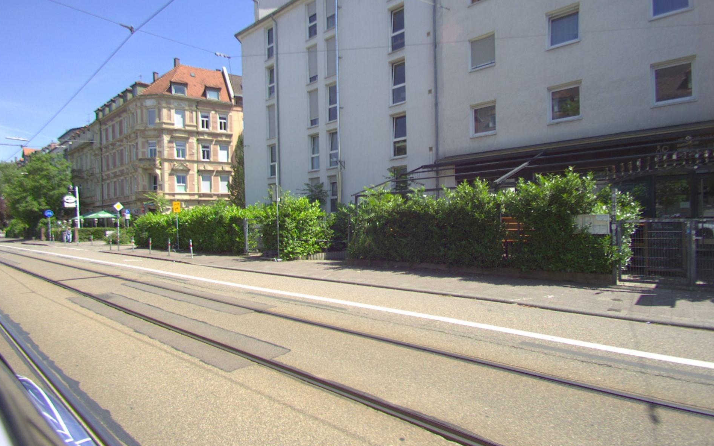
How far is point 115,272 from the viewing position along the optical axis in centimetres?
1295

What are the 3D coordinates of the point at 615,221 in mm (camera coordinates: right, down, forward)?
(5794, -28, 8534)

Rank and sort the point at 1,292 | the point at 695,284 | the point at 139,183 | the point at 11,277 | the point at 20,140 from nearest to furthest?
the point at 695,284 < the point at 1,292 < the point at 11,277 < the point at 20,140 < the point at 139,183

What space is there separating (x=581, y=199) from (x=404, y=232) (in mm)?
4941

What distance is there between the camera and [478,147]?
1655cm

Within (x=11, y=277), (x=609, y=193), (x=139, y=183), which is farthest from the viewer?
(x=139, y=183)

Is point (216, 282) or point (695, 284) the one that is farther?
point (216, 282)

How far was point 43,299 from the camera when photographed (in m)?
7.97

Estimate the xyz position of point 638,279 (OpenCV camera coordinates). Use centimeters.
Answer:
(673, 133, 912)

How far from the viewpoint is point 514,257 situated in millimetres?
9950

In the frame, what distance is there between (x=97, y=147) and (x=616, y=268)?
6138 centimetres

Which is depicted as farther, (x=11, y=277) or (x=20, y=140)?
(x=20, y=140)

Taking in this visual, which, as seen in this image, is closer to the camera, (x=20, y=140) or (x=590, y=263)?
(x=590, y=263)

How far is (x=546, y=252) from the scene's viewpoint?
30.5 ft

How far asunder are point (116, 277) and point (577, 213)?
1313 cm

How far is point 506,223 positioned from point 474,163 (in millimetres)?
6086

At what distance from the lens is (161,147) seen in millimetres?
41175

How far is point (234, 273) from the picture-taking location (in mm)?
13343

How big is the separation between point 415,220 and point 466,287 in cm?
324

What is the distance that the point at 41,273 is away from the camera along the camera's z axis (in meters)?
13.0

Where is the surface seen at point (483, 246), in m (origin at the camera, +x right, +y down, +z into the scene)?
(3.48, 0.63, 10.39)

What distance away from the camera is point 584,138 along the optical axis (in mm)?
14005

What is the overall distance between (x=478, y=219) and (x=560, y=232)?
6.44 ft
